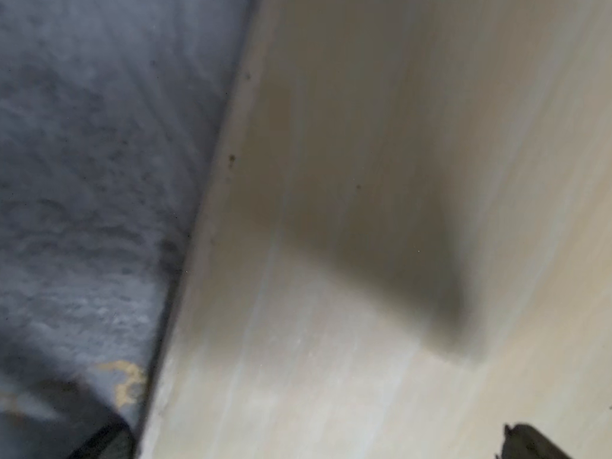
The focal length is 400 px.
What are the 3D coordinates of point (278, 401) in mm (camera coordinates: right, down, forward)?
(-7, 40, 100)

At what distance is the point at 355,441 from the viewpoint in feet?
0.366

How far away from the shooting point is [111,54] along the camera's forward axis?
0.211 ft

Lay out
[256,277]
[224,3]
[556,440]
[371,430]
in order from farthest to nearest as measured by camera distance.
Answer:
[556,440], [371,430], [256,277], [224,3]

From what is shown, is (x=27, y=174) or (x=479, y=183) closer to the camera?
(x=27, y=174)

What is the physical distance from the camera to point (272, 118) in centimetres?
7.4

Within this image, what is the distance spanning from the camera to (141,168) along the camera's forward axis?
73 millimetres

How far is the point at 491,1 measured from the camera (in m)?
0.072

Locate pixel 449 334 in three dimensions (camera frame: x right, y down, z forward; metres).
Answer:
(0.038, 0.026, 0.105)

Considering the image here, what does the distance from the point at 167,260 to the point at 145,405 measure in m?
0.035

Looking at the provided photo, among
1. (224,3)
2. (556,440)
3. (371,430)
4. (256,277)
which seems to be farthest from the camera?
(556,440)

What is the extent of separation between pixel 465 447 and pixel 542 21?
4.51 inches

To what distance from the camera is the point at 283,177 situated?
0.079 metres

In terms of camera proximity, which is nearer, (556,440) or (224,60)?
(224,60)

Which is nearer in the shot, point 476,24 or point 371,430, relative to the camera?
point 476,24

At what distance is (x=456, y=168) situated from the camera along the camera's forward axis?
8.6 centimetres

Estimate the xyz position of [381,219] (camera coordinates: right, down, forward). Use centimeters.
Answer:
(1.7, -0.2, 8.7)

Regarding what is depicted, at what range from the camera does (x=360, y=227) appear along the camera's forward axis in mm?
87

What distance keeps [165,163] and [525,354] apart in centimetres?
10.9

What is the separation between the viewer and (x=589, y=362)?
125 mm

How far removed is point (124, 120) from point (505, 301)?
98 mm

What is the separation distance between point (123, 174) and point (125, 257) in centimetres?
1.6
